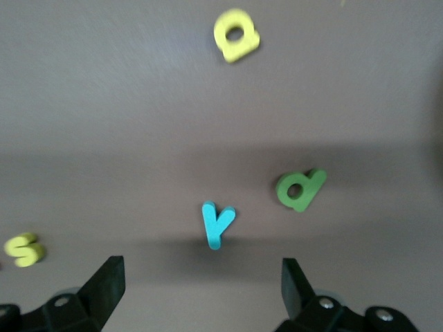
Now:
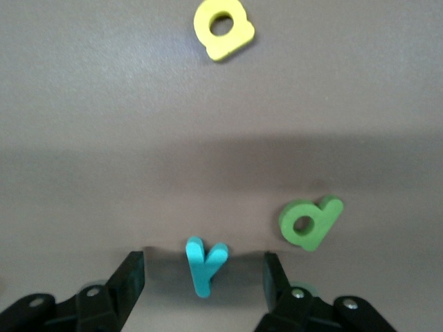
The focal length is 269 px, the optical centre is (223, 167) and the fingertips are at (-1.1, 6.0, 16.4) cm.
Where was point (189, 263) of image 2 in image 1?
[204, 219]
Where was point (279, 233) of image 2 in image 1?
[276, 198]
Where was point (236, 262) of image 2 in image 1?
[241, 222]
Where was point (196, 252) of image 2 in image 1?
[210, 211]
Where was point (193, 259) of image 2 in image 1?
[207, 217]
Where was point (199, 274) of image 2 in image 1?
[212, 230]
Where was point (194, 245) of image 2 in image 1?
[208, 207]
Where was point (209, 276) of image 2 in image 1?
[220, 232]
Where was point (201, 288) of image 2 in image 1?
[213, 241]
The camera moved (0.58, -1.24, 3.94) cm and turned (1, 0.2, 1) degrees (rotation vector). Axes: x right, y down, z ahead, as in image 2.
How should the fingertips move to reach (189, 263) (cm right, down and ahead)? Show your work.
Match in image 1: (204, 219)
Lens distortion: small
Corrected for the turn = (204, 219) rotated by (-1, -0.2, -1) degrees = (204, 224)
Parallax in y = 224 - 263 = -39 px
Pixels from centre = 224 - 167 = 57 px
Depth = (focal length * move down - pixels from centre * move ahead) / parallax = (269 * (-1.24) - 57 * 3.94) / (-39) = (-333.56 - 224.58) / (-39) = -558.14 / (-39) = 14.3 cm
Right of the camera = (x - centre x) * depth / focal length = (189 - 223) * 14.3 / 269 = -1.8 cm
Down from the camera = (y - centre y) * depth / focal length = (263 - 167) * 14.3 / 269 = 5.1 cm
Offset = (right, down, depth) - fingertips = (-1.8, 5.1, 14.3) - (-1.1, 6.0, 16.4) = (-0.7, -0.9, -2.1) cm
Is that point where the fingertips would close? maybe
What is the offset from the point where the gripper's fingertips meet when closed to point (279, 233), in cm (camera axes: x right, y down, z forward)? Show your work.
Match in image 1: (276, 198)
Lens distortion: small
Corrected for the turn = (276, 198) rotated by (-1, -0.2, -1) degrees = (276, 202)
Parallax in y = 202 - 233 = -31 px
Pixels from centre = 202 - 167 = 35 px
Depth = (focal length * move down - pixels from centre * move ahead) / parallax = (269 * (-1.24) - 35 * 3.94) / (-31) = (-333.56 - 137.9) / (-31) = -471.46 / (-31) = 15.2 cm
Right of the camera = (x - centre x) * depth / focal length = (279 - 223) * 15.2 / 269 = 3.2 cm
Down from the camera = (y - centre y) * depth / focal length = (233 - 167) * 15.2 / 269 = 3.7 cm
Offset = (right, down, depth) - fingertips = (3.2, 3.7, 15.2) - (-1.1, 6.0, 16.4) = (4.3, -2.3, -1.2) cm
Is that point where the fingertips would close? no
